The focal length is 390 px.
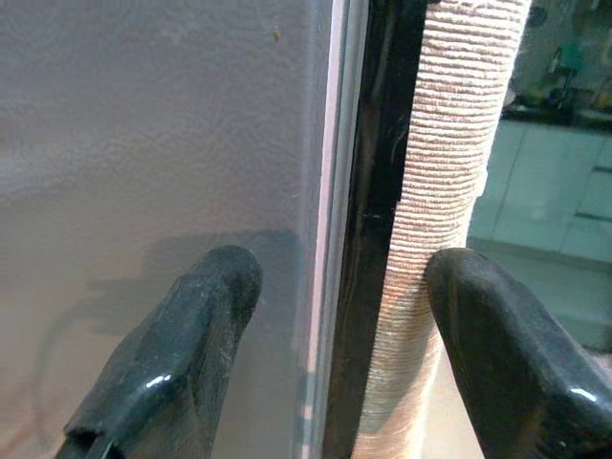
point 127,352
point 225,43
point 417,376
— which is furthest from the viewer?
point 417,376

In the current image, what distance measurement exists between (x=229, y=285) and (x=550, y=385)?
6.0cm

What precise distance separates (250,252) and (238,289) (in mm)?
19

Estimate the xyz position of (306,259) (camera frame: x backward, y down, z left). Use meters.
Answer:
(-0.113, 0.008, 0.001)

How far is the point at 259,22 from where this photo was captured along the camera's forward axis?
0.087 m

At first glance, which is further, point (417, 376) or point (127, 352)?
point (417, 376)

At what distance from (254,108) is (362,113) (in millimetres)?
28

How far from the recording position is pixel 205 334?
0.066 metres

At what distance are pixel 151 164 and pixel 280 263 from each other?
48mm

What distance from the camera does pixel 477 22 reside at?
77 millimetres

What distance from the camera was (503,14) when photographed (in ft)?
0.255

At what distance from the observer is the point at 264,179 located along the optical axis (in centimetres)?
10.6

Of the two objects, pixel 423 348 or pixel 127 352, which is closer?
pixel 127 352

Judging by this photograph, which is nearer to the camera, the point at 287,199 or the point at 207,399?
the point at 207,399

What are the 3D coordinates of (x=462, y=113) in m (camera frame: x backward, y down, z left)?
(-0.086, -0.026, -0.034)

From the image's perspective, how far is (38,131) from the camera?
0.400ft

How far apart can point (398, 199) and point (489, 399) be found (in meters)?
0.047

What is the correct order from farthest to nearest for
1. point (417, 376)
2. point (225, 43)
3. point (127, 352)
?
1. point (417, 376)
2. point (225, 43)
3. point (127, 352)

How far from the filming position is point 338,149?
0.092 metres

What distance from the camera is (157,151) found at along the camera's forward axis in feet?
0.368

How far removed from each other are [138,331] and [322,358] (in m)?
0.073

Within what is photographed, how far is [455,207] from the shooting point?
98mm

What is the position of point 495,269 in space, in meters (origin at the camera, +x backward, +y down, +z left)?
(-0.085, 0.008, -0.041)
